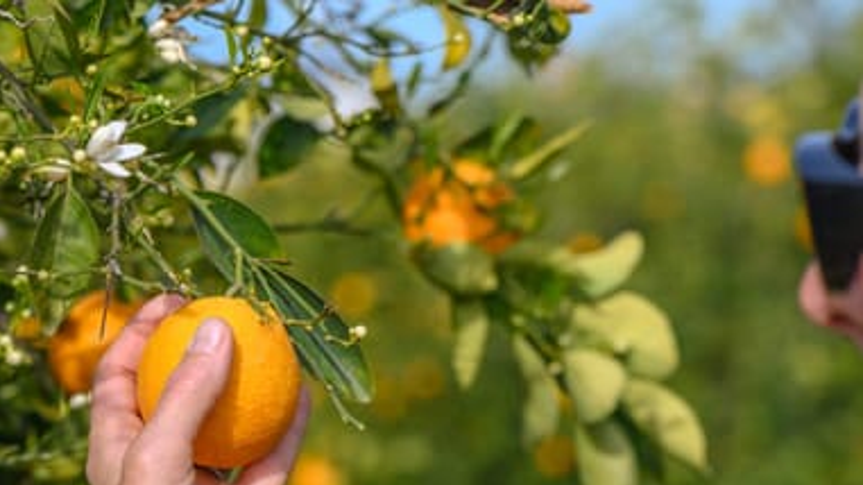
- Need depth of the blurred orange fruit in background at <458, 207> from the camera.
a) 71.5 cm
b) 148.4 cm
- b)
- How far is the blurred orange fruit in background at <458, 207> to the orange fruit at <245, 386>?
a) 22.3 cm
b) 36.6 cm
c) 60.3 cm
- b)
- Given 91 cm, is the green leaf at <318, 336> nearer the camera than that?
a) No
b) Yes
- a)
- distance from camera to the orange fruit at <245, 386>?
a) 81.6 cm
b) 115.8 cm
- b)
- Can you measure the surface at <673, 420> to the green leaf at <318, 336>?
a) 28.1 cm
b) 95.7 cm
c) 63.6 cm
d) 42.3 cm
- d)
